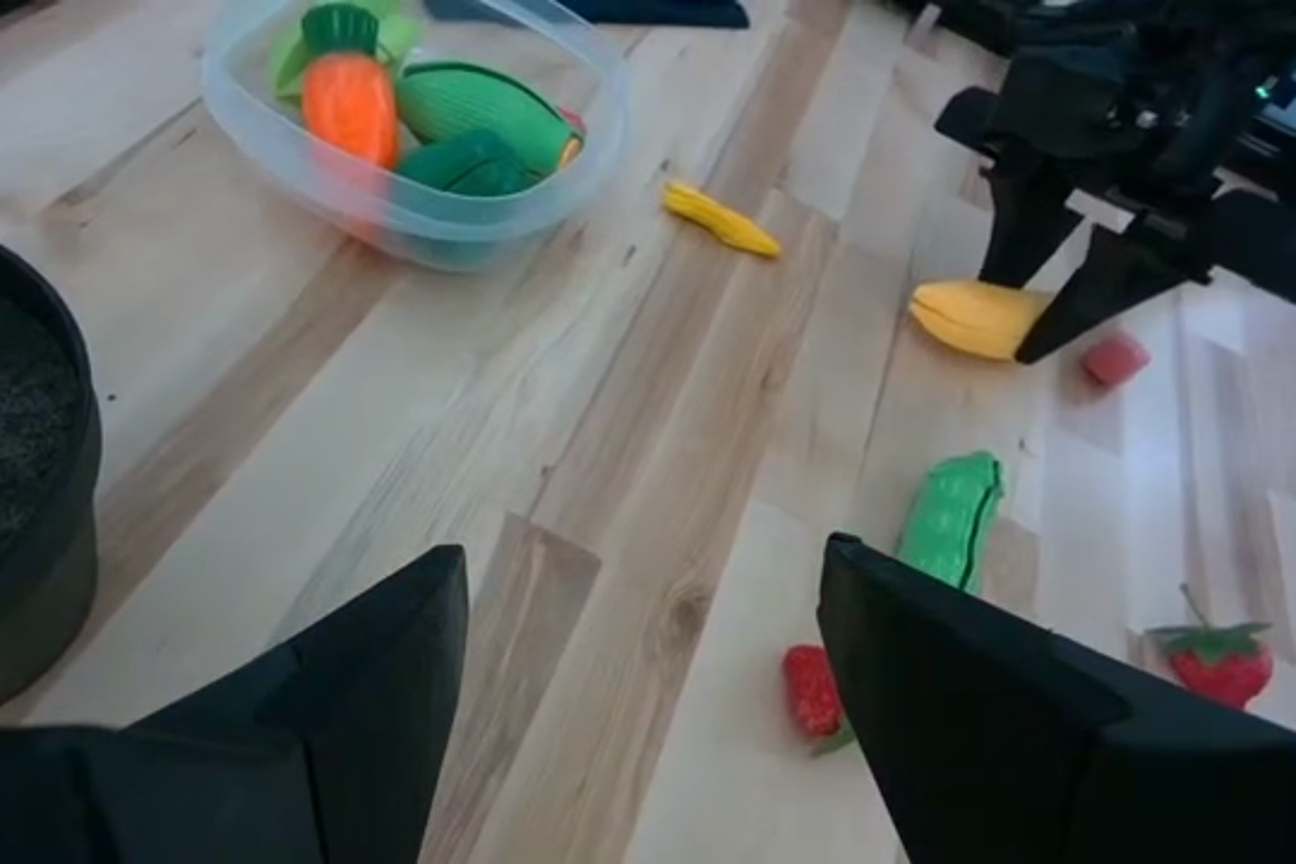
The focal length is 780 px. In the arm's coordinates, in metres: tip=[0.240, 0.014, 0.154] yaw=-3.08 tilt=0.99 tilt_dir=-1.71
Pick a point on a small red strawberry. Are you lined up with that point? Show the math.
Small red strawberry: at (1218, 656)
Spot straight below the gripper: (447, 797)
Offset right in the image ~ 0.302 m
Offset up in the image ~ 0.062 m
Image right, in the arm's axes = (cos(yaw), sin(yaw)) = (cos(-3.08), sin(-3.08)) = (-0.998, -0.062)
Image up, in the arm's axes = (-sin(yaw), cos(yaw)) = (0.062, -0.998)
Move = offset right * image right + offset up * image up = 0.302 * (-0.998, -0.062) + 0.062 * (0.062, -0.998) = (-0.298, -0.081) m
Goal = tip + move = (0.240, 0.014) + (-0.298, -0.081) = (-0.058, -0.067) m
Length of the move = sqrt((-0.298)**2 + (-0.081)**2) = 0.309 m
Lined up (within 0.02 m)? 0.309 >= 0.02, so no
